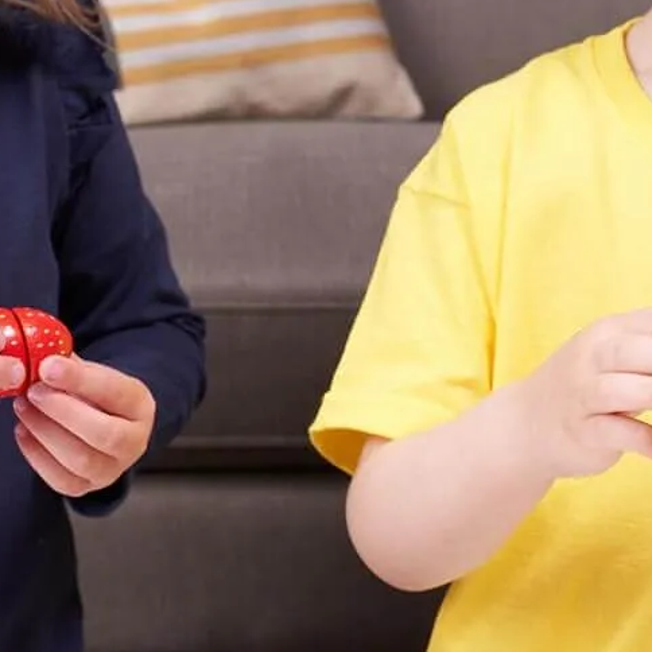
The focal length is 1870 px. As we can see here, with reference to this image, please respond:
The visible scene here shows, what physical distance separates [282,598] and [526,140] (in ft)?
3.25

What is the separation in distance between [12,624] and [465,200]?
1.27ft

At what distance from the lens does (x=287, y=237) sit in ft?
6.08

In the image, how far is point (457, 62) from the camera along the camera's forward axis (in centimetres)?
229

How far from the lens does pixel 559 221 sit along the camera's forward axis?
1.07 meters

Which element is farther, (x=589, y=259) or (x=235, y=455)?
(x=235, y=455)

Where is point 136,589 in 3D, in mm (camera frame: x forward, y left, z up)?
(1993, 203, -281)

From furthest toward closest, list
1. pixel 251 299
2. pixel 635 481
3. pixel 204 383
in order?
1. pixel 251 299
2. pixel 204 383
3. pixel 635 481

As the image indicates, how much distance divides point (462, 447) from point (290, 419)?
0.92 meters

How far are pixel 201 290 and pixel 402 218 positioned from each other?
0.75 metres

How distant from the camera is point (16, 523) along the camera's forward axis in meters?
1.16

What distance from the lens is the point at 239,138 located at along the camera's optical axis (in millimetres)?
1981

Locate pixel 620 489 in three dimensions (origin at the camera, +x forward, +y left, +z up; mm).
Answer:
(1057, -168, -93)

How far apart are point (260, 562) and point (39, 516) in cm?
82

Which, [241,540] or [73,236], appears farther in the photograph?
[241,540]

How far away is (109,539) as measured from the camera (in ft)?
6.50

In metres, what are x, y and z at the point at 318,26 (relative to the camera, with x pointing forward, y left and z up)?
(2.11, 0.01, 0.33)

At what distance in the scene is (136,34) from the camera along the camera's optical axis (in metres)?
2.11

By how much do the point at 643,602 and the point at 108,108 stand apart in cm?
47

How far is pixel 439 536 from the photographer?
39.2 inches

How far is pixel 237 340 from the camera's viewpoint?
184 centimetres

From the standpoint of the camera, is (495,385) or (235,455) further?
(235,455)

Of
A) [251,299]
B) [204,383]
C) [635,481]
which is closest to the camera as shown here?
[635,481]
